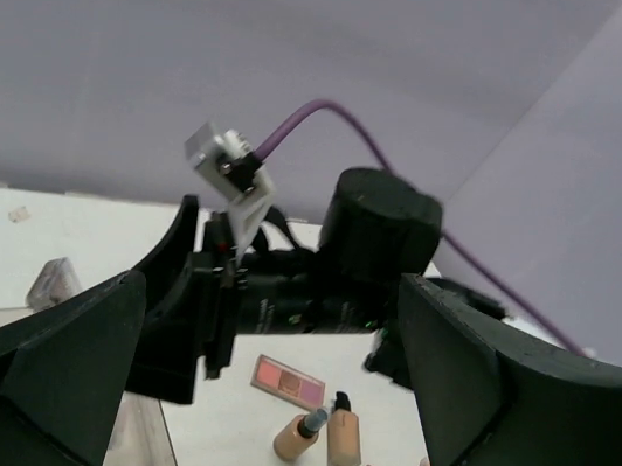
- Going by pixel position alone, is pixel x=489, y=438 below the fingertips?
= yes
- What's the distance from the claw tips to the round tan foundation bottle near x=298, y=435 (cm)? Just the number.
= 44
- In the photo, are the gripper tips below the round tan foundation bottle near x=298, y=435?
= no
